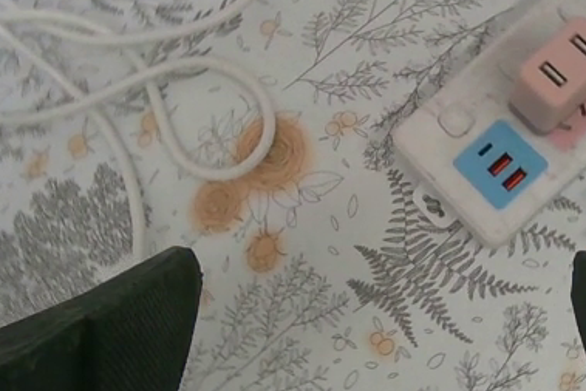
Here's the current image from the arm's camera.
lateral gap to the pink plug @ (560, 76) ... 7 cm right
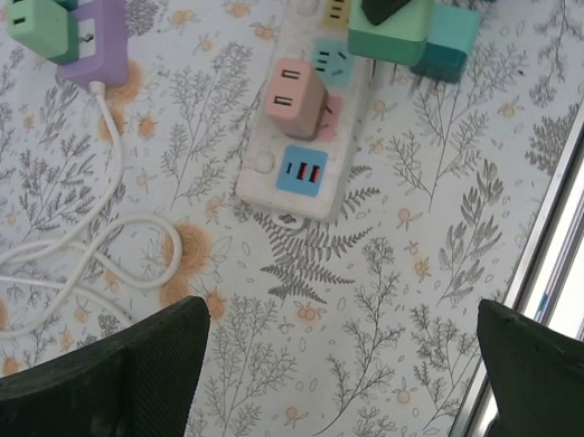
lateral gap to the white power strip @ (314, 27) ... 2 cm left
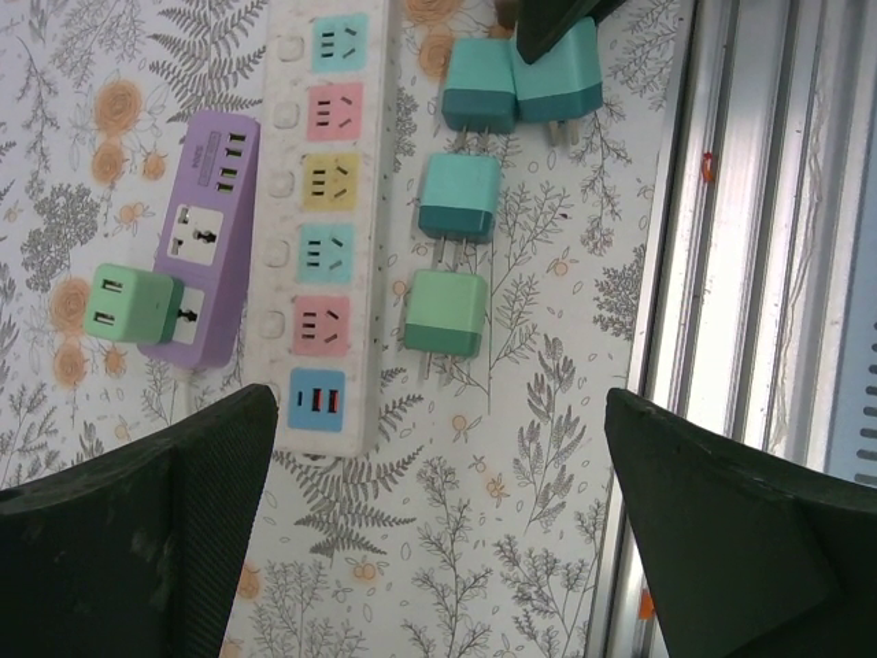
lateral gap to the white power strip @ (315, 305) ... 7 cm left
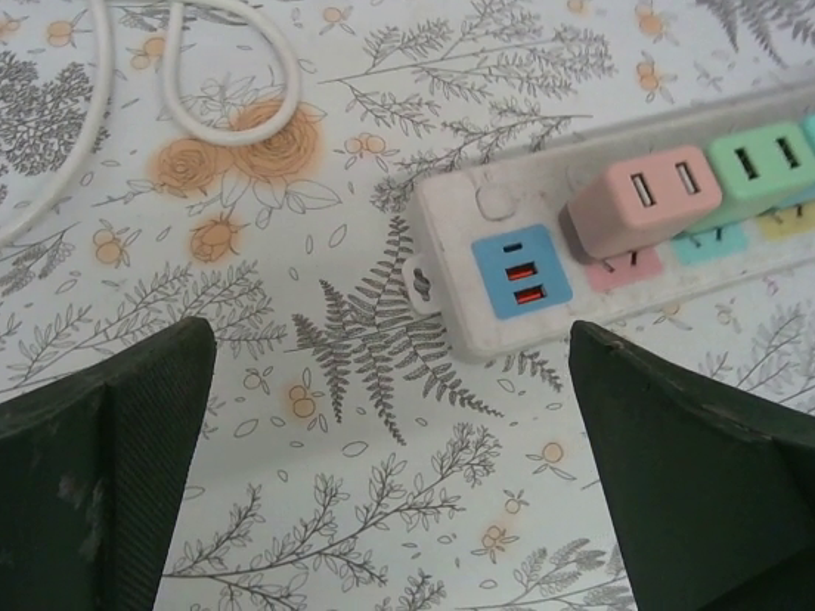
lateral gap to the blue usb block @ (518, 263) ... 5 cm right
